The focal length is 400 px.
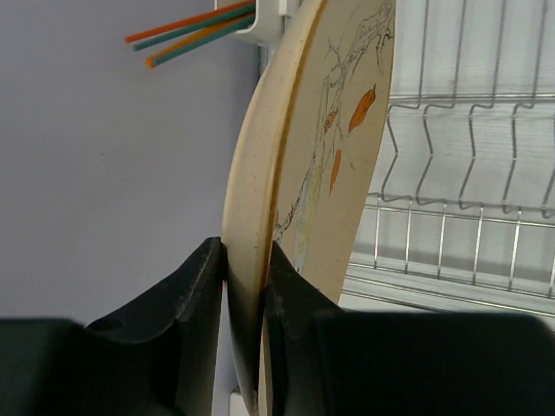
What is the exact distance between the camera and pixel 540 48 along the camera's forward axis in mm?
352

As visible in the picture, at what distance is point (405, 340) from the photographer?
33 mm

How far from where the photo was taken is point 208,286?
0.100m

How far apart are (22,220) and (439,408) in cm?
28.3

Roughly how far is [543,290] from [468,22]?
0.836 ft

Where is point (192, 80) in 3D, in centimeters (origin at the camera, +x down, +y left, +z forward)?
(-12.4, 8.2, 38.4)

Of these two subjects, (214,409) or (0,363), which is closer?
(0,363)

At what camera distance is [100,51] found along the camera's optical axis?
11.31 inches

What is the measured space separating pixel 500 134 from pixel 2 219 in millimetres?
405

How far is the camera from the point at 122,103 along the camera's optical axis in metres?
0.312

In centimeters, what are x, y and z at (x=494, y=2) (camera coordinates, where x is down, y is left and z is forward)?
(-18.4, -19.4, 36.1)

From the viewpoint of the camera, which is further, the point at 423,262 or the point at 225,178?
the point at 225,178

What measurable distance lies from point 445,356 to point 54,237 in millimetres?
295

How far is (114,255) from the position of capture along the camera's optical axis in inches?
12.79

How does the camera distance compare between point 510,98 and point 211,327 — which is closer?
point 211,327

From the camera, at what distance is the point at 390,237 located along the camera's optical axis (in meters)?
0.428

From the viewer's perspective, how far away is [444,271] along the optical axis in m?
0.410
